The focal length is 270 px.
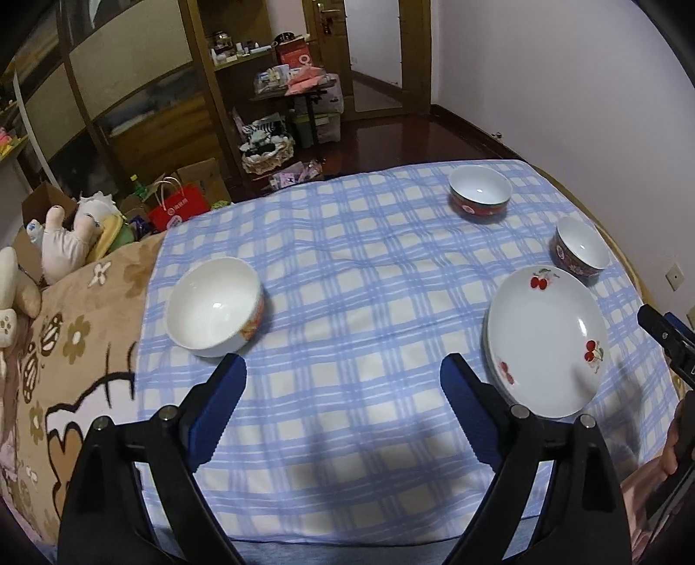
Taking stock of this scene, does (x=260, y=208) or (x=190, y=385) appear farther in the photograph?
(x=260, y=208)

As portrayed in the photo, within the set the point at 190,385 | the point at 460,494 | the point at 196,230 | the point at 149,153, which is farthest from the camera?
the point at 149,153

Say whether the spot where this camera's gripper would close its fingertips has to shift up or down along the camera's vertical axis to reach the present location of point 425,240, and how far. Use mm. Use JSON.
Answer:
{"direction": "up", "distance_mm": 96}

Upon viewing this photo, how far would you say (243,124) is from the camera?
1.232m

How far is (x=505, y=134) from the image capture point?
1240 mm

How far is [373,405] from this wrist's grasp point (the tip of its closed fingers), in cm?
16.0

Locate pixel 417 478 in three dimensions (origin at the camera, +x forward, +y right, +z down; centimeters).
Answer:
(20.5, 7.1, 19.1)

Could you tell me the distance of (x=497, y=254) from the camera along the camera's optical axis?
351 millimetres

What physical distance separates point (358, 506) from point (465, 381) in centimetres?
21.3

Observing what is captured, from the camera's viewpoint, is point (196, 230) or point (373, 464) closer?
point (373, 464)

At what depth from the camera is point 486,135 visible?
1.395m

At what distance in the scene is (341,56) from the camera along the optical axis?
1.351 meters

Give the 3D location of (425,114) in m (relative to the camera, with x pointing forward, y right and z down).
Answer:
(1.843, 0.677, -1.412)

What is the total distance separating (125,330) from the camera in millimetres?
341

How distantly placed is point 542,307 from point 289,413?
335 millimetres

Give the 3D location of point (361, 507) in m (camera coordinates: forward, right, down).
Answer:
(0.193, 0.017, 0.218)

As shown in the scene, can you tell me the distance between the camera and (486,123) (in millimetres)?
1357

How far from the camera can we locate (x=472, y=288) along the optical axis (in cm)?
31.6

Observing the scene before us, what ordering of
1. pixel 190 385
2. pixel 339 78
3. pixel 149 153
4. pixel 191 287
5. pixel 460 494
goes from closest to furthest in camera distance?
pixel 460 494
pixel 190 385
pixel 191 287
pixel 149 153
pixel 339 78

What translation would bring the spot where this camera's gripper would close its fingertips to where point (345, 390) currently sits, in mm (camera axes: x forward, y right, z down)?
(141, 2, 79)

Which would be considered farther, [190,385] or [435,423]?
[190,385]

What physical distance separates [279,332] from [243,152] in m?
1.219

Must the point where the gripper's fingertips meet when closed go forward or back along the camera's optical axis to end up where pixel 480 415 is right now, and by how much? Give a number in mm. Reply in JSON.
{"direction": "back", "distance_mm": 59}

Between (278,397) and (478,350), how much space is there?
0.230 meters

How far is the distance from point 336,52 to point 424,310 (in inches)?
74.74

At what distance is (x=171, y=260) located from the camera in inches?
16.41

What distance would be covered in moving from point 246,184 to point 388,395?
1.310m
